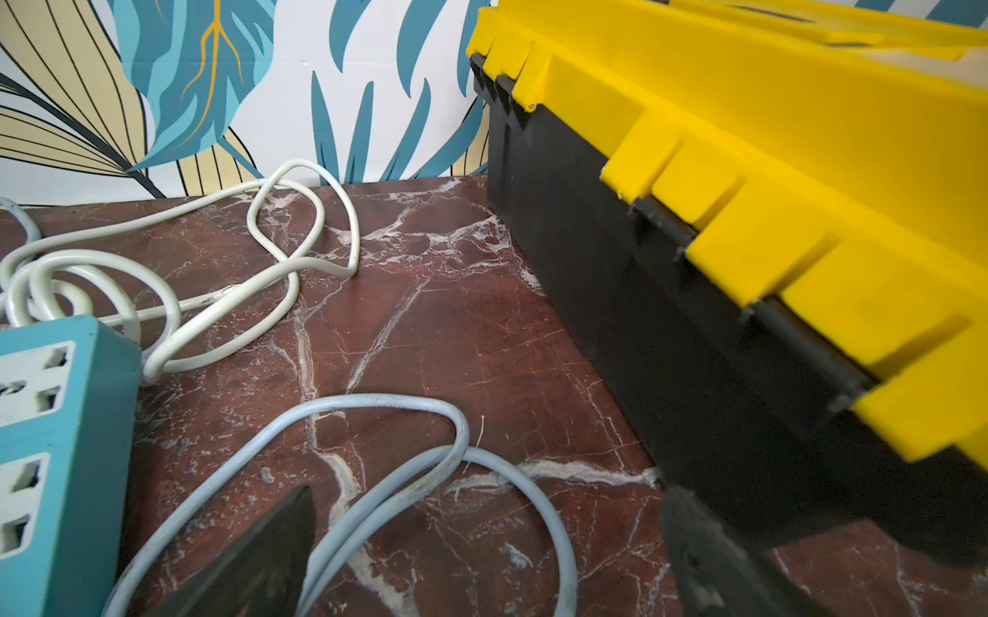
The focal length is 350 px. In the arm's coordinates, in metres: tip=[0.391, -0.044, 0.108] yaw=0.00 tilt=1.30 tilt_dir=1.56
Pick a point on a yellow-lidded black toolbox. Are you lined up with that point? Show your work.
Yellow-lidded black toolbox: pixel (748, 213)
Going straight down, the gripper lands at: (476, 584)
Error right in the picture ≈ 0.074 m
Error up in the picture ≈ 0.057 m
Picture right, in the arm's axes = (cos(yaw), sin(yaw)) = (cos(0.00), sin(0.00)) = (1.000, 0.000)
Picture up, in the arm's axes = (-sin(yaw), cos(yaw)) = (0.000, 1.000)
Move = error right · picture right + error up · picture up = 0.074 · (1.000, 0.000) + 0.057 · (0.000, 1.000) = (0.074, 0.057) m
Goal = tip + move = (0.391, -0.044) + (0.074, 0.057) = (0.465, 0.013) m
Length of the move = √(0.074² + 0.057²) = 0.093 m
Lined up (within 0.02 m)? 0.093 ≥ 0.02, so no
